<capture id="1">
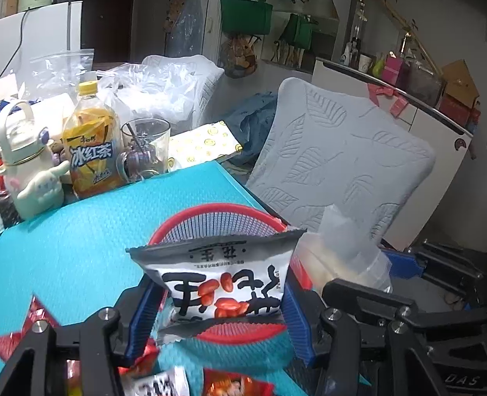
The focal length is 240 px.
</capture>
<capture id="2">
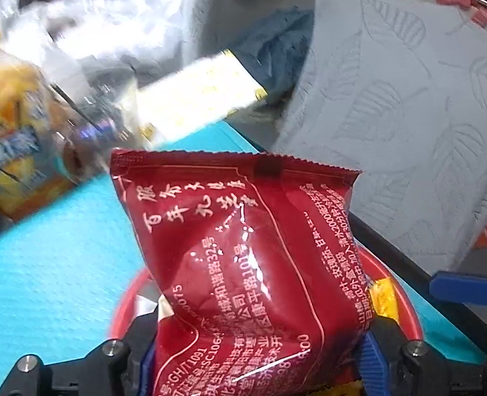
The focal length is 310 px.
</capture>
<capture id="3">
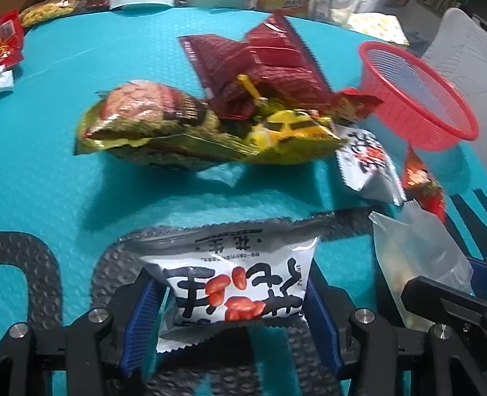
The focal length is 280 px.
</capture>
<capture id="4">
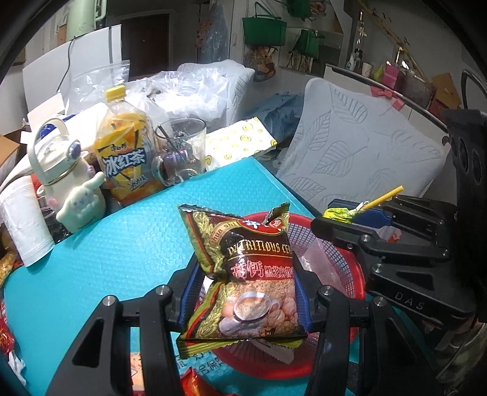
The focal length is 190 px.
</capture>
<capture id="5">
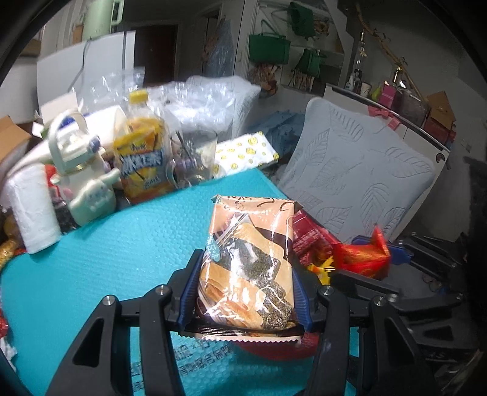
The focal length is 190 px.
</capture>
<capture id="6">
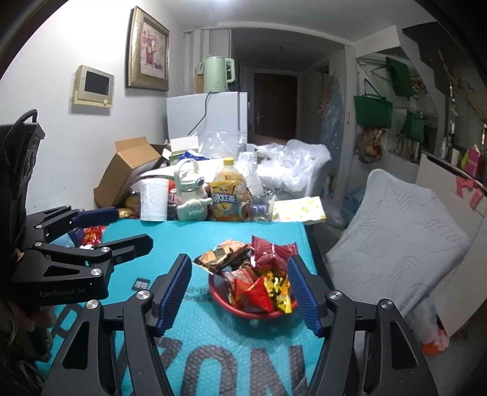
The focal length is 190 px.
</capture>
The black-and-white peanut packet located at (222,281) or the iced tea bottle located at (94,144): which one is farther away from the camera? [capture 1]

iced tea bottle

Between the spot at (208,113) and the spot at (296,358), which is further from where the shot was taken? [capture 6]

spot at (208,113)

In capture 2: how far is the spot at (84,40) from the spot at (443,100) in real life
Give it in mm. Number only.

621

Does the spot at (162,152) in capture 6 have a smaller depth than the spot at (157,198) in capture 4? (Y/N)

N.

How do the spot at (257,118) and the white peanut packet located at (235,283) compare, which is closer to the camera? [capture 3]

white peanut packet located at (235,283)

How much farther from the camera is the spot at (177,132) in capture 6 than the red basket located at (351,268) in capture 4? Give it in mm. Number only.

895

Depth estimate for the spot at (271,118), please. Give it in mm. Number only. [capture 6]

3561

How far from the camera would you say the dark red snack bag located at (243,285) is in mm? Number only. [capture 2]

75

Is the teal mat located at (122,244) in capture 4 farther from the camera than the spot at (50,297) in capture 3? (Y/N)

Y.

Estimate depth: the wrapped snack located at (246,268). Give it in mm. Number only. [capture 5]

98

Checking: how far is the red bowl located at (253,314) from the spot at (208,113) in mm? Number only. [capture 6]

1074

